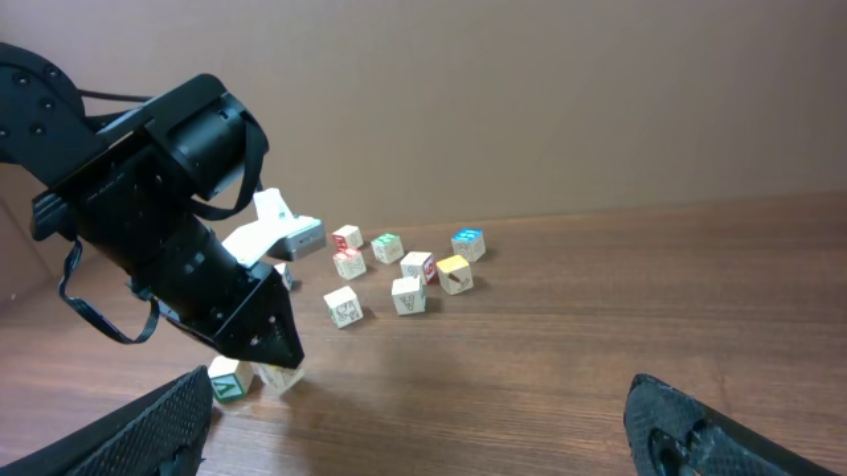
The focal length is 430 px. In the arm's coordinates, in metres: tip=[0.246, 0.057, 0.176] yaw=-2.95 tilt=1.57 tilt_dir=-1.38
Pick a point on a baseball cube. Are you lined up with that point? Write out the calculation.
Baseball cube: at (454, 266)
Going straight down, the gripper lands: below the picture
Offset right in the picture ≈ 0.003 m
Offset up in the picture ≈ 0.347 m
Picture right, in the arm's axes = (cos(yaw), sin(yaw)) = (cos(-2.95), sin(-2.95)) = (-0.982, -0.190)
Picture up, in the arm's axes = (-sin(yaw), cos(yaw)) = (0.190, -0.982)
Move = offset right × picture right + offset up × picture up = 0.003 × (-0.982, -0.190) + 0.347 × (0.190, -0.982) = (0.063, -0.341) m
Goal = tip + move = (0.246, 0.057) + (0.063, -0.341) = (0.309, -0.284) m
Length of the move = √(0.063² + (-0.341)²) = 0.347 m
Lined up (within 0.02 m)? 0.347 ≥ 0.02, so no
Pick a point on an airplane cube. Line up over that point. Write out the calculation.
Airplane cube: at (406, 288)
Going straight down, the gripper lands: below the picture
Offset right in the picture ≈ -0.049 m
Offset up in the picture ≈ 0.318 m
Picture right, in the arm's axes = (cos(yaw), sin(yaw)) = (cos(-2.95), sin(-2.95)) = (-0.982, -0.190)
Picture up, in the arm's axes = (-sin(yaw), cos(yaw)) = (0.190, -0.982)
Move = offset right × picture right + offset up × picture up = -0.049 × (-0.982, -0.190) + 0.318 × (0.190, -0.982) = (0.109, -0.303) m
Goal = tip + move = (0.246, 0.057) + (0.109, -0.303) = (0.355, -0.246) m
Length of the move = √(0.109² + (-0.303)²) = 0.322 m
Lined up before moving (within 0.02 m)? 0.322 ≥ 0.02, so no
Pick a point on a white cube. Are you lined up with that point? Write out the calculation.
White cube: at (342, 302)
Going straight down, the gripper lands: below the picture
Offset right in the picture ≈ -0.119 m
Offset up in the picture ≈ 0.314 m
Picture right, in the arm's axes = (cos(yaw), sin(yaw)) = (cos(-2.95), sin(-2.95)) = (-0.982, -0.190)
Picture up, in the arm's axes = (-sin(yaw), cos(yaw)) = (0.190, -0.982)
Move = offset right × picture right + offset up × picture up = -0.119 × (-0.982, -0.190) + 0.314 × (0.190, -0.982) = (0.177, -0.286) m
Goal = tip + move = (0.246, 0.057) + (0.177, -0.286) = (0.423, -0.229) m
Length of the move = √(0.177² + (-0.286)²) = 0.336 m
Lined up (within 0.02 m)? 0.336 ≥ 0.02, so no
